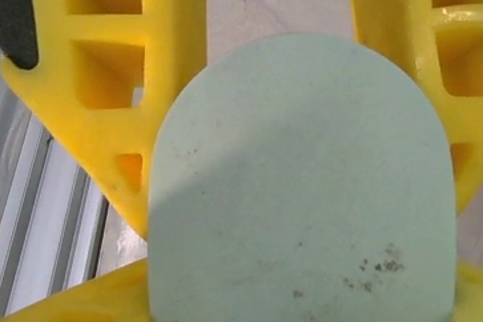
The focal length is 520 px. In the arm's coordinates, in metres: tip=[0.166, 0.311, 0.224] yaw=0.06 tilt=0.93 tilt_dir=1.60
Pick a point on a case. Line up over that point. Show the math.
Case: pixel (304, 222)
Where the gripper would land: (298, 287)
Offset right in the picture ≈ -0.001 m
Offset up in the picture ≈ 0.003 m
Picture right, in the arm's axes = (cos(yaw), sin(yaw)) = (cos(0.06), sin(0.06)) = (0.998, 0.060)
Picture up, in the arm's axes = (-sin(yaw), cos(yaw)) = (-0.060, 0.998)
Move = offset right * picture right + offset up * picture up = -0.001 * (0.998, 0.060) + 0.003 * (-0.060, 0.998) = (-0.001, 0.003) m
New position = tip + move = (0.166, 0.311) + (-0.001, 0.003) = (0.165, 0.314) m
Distance to move = sqrt((-0.001)^2 + 0.003^2) = 0.003 m
Lined up to begin with (within 0.02 m)? 0.003 < 0.02, so yes
